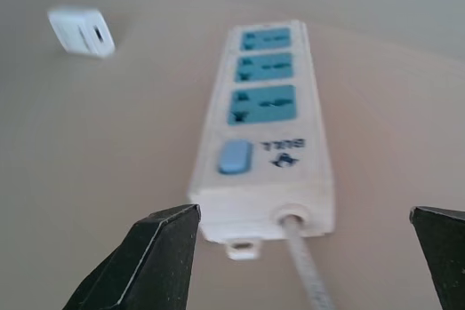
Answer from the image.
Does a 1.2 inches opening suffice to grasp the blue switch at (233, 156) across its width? yes
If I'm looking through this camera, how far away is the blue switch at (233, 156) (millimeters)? 166 millimeters
